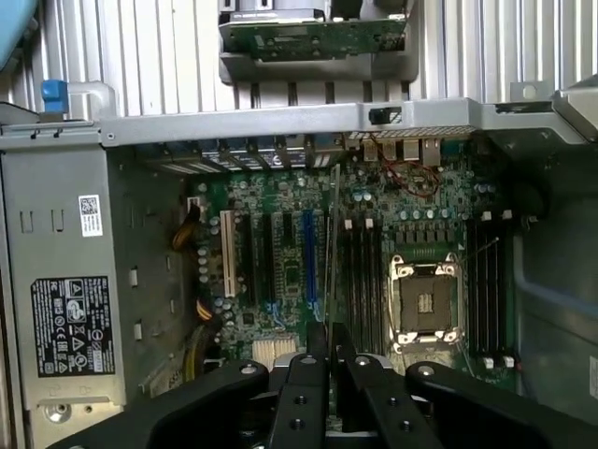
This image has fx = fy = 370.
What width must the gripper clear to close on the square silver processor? Somewhere near 7.6 centimetres.
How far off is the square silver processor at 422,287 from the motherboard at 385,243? About 5.9 centimetres.
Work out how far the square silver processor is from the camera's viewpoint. 37.4 centimetres, roughly.
